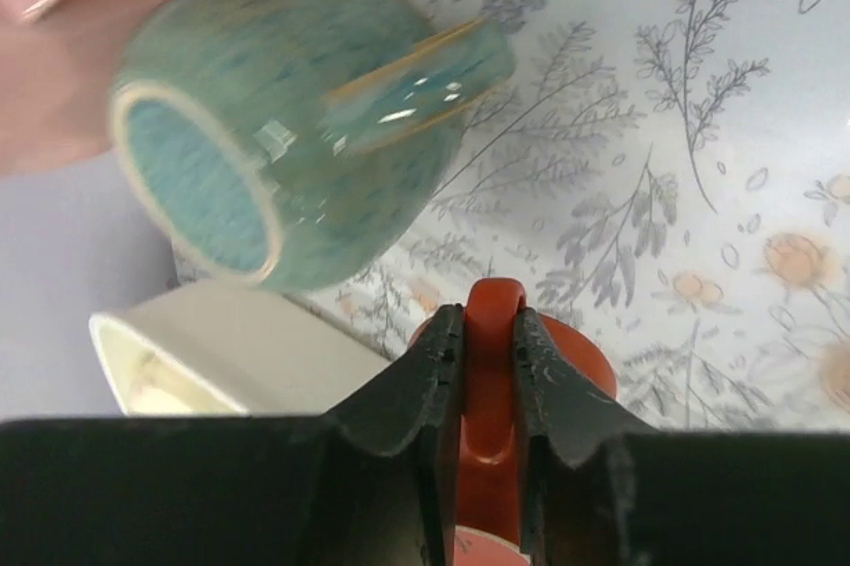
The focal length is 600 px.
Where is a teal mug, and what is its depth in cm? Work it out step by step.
Position in the image: (295, 87)
Opposite edges: (152, 17), (428, 198)
Apparent size = √((428 − 152)² + (198 − 17)²) = 330 px
Actual size ≈ 9.8 cm
Distance from the camera = focal length × actual size / apparent size = 600 × 9.8 / 330 = 17.8 cm
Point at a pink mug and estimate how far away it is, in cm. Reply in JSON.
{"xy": [29, 4], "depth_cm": 17.7}
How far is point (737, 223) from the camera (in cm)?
19.6
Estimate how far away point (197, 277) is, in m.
0.420
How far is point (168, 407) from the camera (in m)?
0.382
